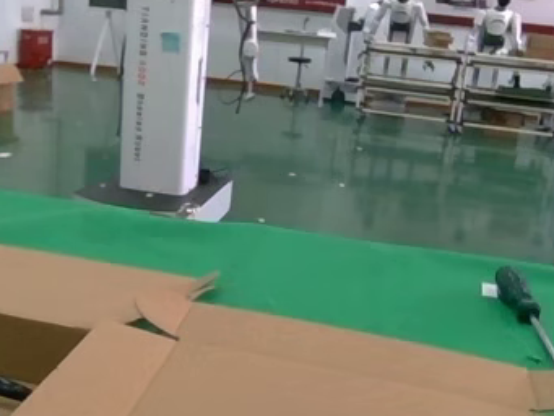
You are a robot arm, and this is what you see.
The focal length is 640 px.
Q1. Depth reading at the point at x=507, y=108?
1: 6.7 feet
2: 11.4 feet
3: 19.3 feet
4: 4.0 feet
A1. 3

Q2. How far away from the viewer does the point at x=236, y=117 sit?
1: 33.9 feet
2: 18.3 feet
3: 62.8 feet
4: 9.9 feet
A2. 2

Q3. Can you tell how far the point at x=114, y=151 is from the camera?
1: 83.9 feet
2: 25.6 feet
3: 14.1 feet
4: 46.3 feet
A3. 3

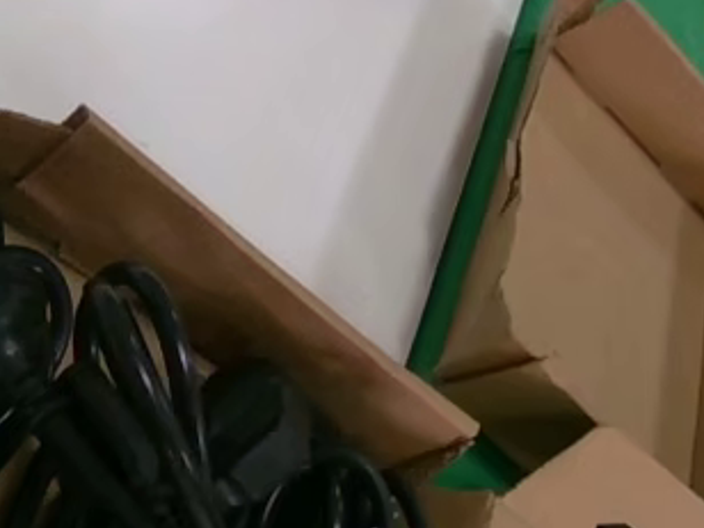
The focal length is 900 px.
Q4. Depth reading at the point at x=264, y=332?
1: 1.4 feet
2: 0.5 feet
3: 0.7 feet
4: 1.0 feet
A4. 4

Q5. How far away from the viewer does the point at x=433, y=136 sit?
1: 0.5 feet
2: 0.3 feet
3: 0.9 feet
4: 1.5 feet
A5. 4

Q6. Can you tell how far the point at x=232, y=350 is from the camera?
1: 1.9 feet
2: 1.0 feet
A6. 2

